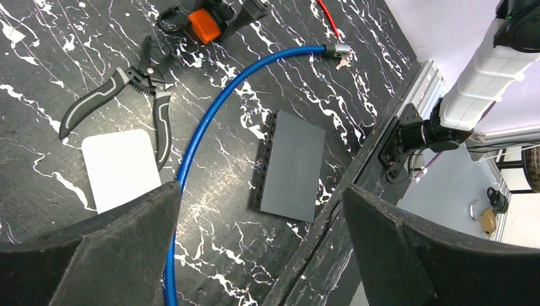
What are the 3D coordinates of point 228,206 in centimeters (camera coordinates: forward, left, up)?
(39.0, 5.1, -7.2)

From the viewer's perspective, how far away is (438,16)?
2.194 ft

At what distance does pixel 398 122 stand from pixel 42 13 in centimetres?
65.0

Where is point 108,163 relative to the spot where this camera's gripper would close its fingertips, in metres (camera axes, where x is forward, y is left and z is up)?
(0.149, 0.168, 0.009)

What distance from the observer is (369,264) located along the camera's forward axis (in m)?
0.113

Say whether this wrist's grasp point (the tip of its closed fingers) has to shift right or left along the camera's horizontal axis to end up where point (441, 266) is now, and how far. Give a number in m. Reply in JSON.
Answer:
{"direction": "right", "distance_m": 0.046}

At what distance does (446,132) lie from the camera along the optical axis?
20.31 inches

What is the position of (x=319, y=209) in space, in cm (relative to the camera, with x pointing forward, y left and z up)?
(47.9, -9.5, -9.3)

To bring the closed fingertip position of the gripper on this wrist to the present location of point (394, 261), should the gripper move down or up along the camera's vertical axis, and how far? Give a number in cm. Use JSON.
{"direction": "down", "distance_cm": 1.7}

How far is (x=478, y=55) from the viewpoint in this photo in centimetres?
38.1

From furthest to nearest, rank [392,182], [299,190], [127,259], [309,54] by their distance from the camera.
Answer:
[392,182] > [309,54] > [299,190] > [127,259]

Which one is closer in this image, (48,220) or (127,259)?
(127,259)

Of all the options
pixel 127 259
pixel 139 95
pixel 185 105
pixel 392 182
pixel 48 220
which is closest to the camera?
pixel 127 259

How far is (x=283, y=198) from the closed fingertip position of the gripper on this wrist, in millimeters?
268

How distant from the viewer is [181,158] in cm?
36.4

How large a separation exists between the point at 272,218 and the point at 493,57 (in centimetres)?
37.2

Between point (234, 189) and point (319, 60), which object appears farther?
point (319, 60)

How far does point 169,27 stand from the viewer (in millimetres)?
378

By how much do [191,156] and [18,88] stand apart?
193 millimetres

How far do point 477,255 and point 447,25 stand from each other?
81.5 centimetres

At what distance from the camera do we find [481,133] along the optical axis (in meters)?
0.814

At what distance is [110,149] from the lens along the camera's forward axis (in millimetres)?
301

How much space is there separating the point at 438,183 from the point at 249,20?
2.077ft

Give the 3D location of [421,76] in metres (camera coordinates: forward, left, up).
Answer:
(0.723, -0.416, 0.209)

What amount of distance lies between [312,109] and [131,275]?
0.443 metres

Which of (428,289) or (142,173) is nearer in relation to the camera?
(428,289)

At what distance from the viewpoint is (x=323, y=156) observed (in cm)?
49.9
